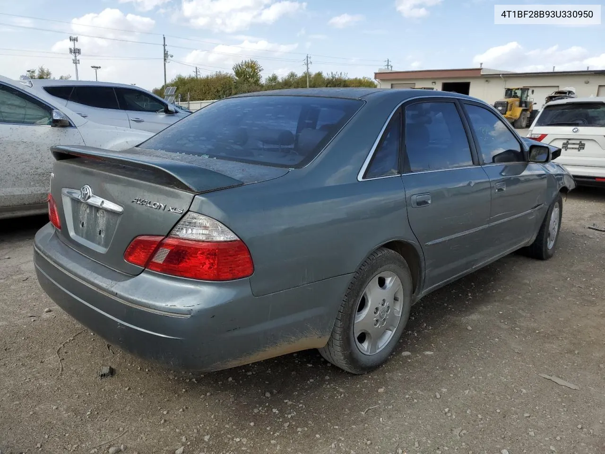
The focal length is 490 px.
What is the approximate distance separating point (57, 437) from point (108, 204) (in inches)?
41.7

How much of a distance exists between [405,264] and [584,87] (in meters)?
36.2

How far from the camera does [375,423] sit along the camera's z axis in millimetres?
2352

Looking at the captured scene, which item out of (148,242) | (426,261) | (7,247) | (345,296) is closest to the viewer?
(148,242)

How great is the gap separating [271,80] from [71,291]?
64414 millimetres

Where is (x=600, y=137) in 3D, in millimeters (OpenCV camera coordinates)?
(4622, -1391, 7637)

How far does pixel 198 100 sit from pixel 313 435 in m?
53.5

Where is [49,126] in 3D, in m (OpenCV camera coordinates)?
(-2.65, -1.06, 5.15)

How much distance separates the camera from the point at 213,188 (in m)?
2.00

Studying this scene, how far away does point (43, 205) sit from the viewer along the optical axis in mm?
5043

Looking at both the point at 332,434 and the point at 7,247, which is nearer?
the point at 332,434

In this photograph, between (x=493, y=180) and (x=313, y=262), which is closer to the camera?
(x=313, y=262)

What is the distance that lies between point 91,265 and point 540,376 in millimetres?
2482

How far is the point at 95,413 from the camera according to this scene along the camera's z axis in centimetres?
236

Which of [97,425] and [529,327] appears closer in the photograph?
[97,425]

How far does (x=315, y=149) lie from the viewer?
2475 mm

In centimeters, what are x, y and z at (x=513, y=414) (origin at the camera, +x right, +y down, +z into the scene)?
(105, 93, 244)

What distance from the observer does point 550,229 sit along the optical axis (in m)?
4.87

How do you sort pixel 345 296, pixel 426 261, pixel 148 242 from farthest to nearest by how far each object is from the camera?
1. pixel 426 261
2. pixel 345 296
3. pixel 148 242

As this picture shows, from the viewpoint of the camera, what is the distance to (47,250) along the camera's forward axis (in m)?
2.63

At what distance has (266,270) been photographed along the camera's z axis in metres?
2.05

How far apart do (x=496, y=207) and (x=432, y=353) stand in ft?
4.15

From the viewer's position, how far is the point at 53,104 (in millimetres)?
5262
